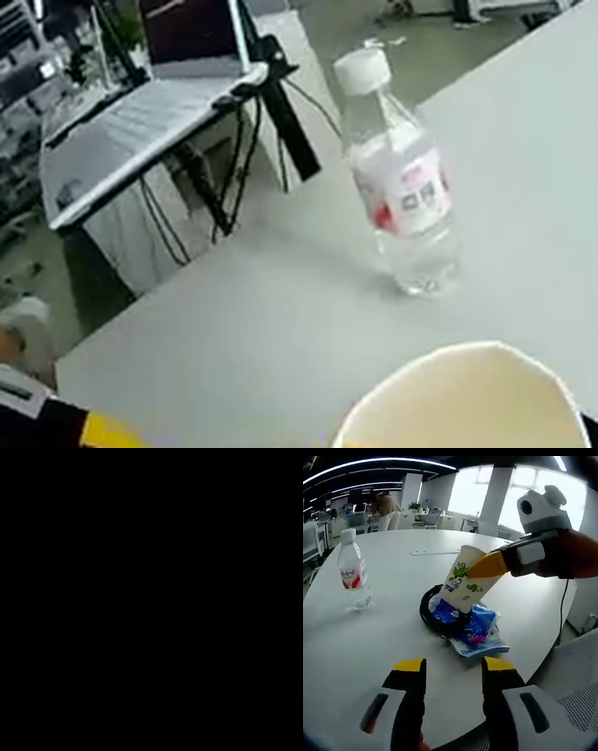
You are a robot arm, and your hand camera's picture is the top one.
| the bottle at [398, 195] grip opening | 6 cm |
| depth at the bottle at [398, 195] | 29 cm |
